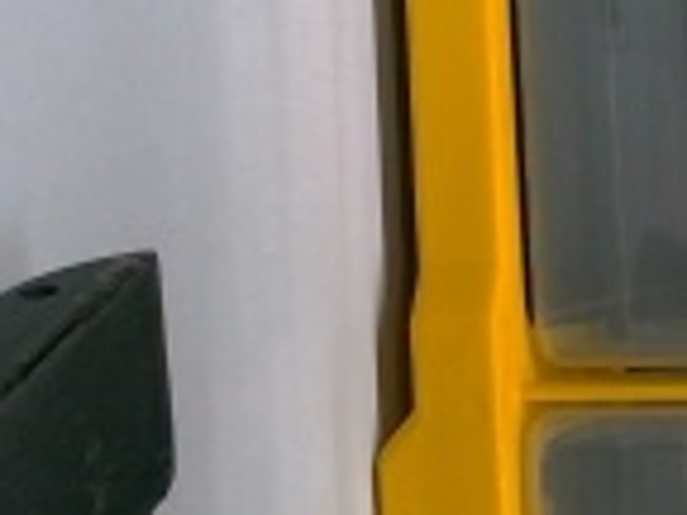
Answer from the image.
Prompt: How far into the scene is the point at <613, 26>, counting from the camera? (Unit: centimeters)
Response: 17.5 centimeters from the camera.

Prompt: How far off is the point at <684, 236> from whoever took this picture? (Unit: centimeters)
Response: About 17.0 centimeters.

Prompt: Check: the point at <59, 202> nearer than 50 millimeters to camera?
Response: No

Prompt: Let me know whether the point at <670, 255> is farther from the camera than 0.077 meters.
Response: Yes

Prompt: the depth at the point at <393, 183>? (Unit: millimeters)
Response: Estimated at 195 millimeters.

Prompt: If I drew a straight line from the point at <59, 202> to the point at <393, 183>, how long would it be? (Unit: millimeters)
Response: Approximately 82 millimeters.

